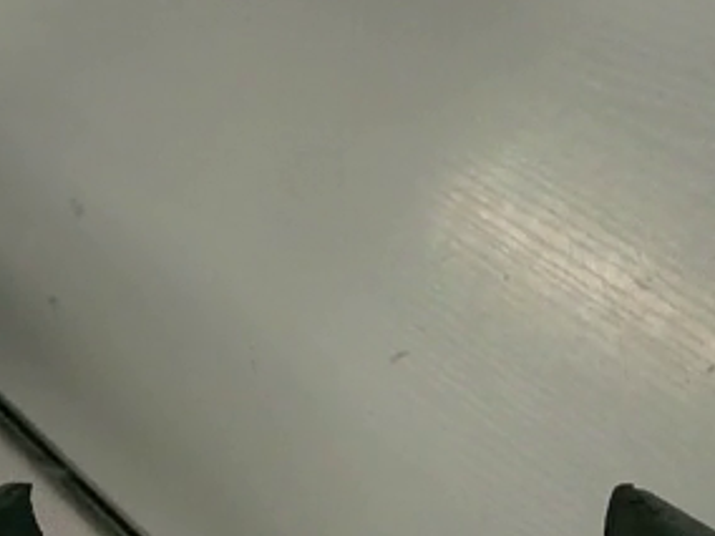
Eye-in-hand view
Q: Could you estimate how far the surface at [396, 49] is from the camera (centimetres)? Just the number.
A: 36.0
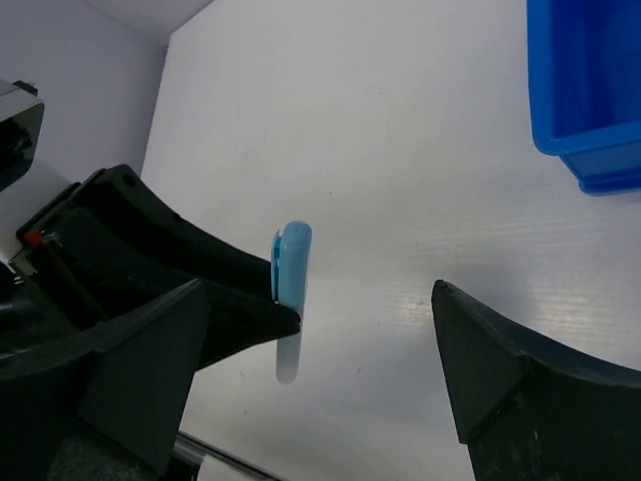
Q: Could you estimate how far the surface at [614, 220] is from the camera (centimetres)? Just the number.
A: 25.5
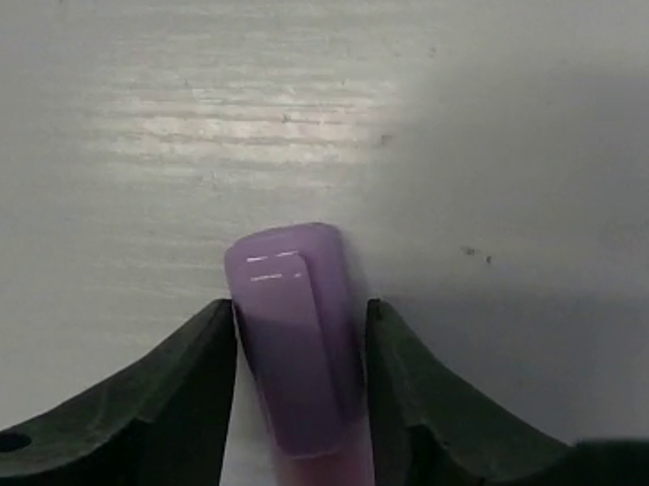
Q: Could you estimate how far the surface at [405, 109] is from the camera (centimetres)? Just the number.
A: 14.2
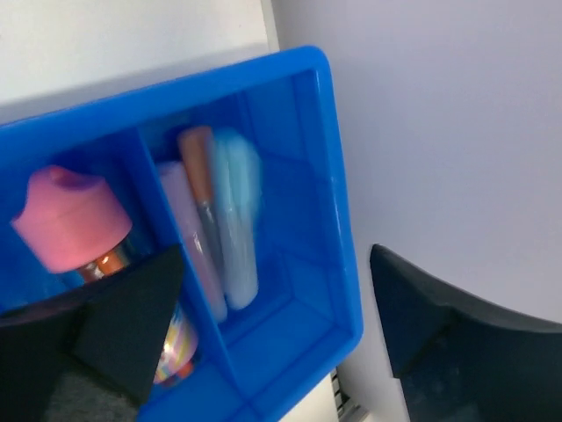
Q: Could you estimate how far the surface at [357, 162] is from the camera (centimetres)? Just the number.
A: 27.5
